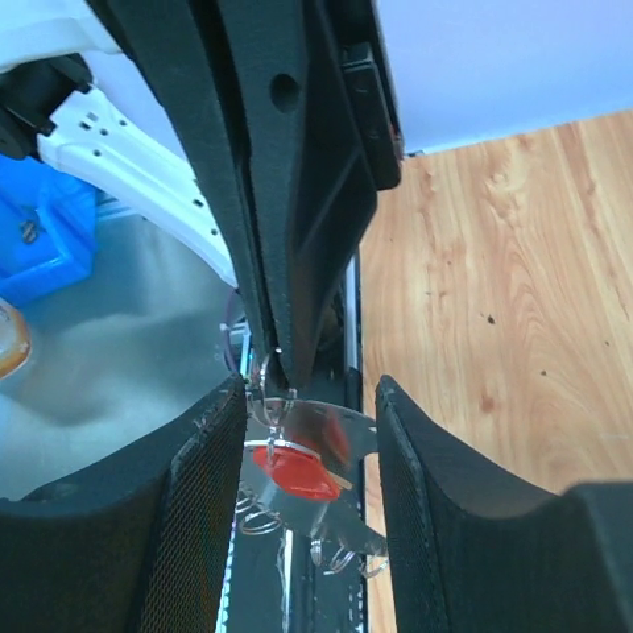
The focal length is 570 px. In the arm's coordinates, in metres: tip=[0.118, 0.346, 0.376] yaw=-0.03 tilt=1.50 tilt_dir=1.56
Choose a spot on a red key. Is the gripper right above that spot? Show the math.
Red key: pixel (293, 472)
Going straight down, the gripper lands at: (446, 607)
Offset right in the picture ≈ -0.016 m
Offset up in the picture ≈ -0.009 m (as if seen from straight overhead; perspective puts the point's pixel above the landing spot)
Picture right, in the arm's axes = (cos(yaw), sin(yaw)) = (cos(-0.03), sin(-0.03)) = (1.000, -0.030)
Picture up, in the arm's axes = (-sin(yaw), cos(yaw)) = (0.030, 1.000)
Move = offset right × picture right + offset up × picture up = -0.016 × (1.000, -0.030) + (-0.009) × (0.030, 1.000) = (-0.016, -0.009) m
Target = tip + move = (0.118, 0.346) + (-0.016, -0.009) = (0.102, 0.337) m
Distance to move = √((-0.016)² + (-0.009)²) = 0.018 m
Lined up (within 0.02 m)? 0.018 < 0.02, so yes
